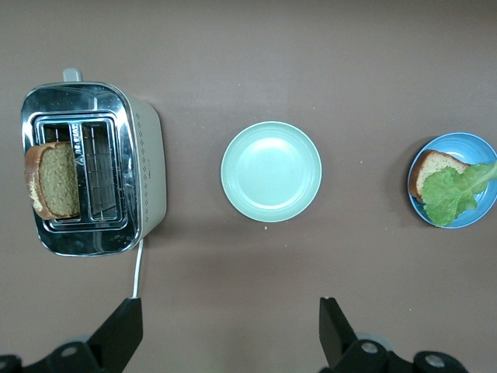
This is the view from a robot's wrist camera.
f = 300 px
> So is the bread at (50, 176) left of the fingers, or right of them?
Left.
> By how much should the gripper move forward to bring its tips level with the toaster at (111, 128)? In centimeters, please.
I'd say 26.1 centimetres.
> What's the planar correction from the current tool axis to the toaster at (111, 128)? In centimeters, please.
The move is 18.3 centimetres left and 12.4 centimetres up.
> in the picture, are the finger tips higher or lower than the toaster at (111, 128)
In the picture, the finger tips appear lower than the toaster at (111, 128).
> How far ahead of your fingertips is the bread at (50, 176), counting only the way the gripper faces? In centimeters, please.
Approx. 23.6 centimetres.
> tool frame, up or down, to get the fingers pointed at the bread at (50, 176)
For pointing at the bread at (50, 176), the required vertical shift in gripper coordinates is up.
